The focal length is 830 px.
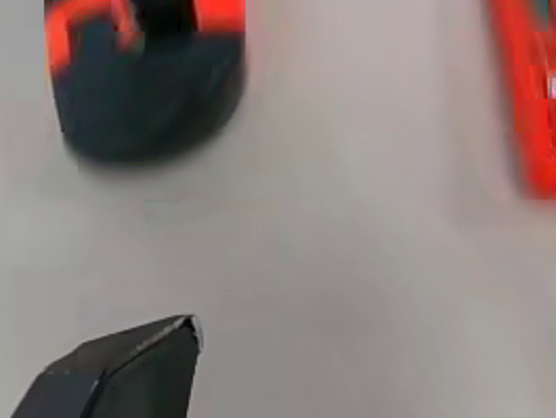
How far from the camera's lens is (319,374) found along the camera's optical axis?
0.14 meters

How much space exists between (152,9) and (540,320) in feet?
0.29

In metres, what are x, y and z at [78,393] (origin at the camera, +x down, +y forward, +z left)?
(0.016, 0.076, 0.017)

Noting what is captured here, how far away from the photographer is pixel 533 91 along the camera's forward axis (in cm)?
15.8

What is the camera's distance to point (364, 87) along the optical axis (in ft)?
0.54

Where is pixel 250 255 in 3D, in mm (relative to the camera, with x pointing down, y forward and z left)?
(8, 151, 4)

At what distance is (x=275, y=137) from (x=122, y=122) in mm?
27

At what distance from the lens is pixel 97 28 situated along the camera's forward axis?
6.32 inches

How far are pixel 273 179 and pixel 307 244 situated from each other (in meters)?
0.01

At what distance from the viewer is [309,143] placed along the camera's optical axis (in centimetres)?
16.1

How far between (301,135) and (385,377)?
5.0cm

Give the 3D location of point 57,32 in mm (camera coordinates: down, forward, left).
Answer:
(-32, 165, 39)

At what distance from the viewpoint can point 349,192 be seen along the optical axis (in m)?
0.16

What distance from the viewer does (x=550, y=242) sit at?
0.492 ft

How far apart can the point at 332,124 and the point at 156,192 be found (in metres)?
0.04

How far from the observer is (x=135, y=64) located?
0.512 feet

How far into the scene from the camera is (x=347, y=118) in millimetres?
163
